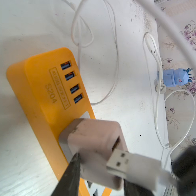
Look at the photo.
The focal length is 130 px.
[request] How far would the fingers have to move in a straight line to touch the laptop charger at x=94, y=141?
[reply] The laptop charger at x=94, y=141 is located 1.9cm from the end effector's fingertips.
